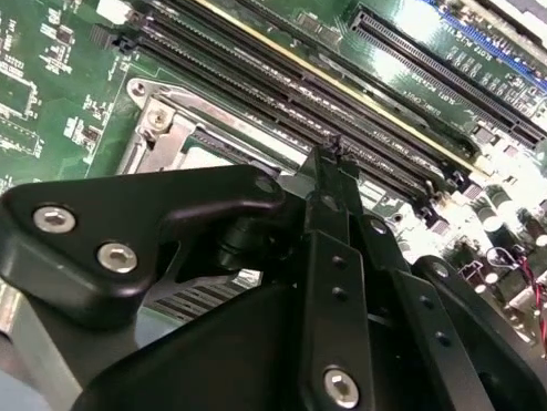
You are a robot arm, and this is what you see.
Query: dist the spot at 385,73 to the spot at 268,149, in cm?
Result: 5.7cm
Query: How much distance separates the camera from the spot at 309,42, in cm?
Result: 15.9cm
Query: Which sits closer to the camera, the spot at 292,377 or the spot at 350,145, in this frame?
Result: The spot at 292,377
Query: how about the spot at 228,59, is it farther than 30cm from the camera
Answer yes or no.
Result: No
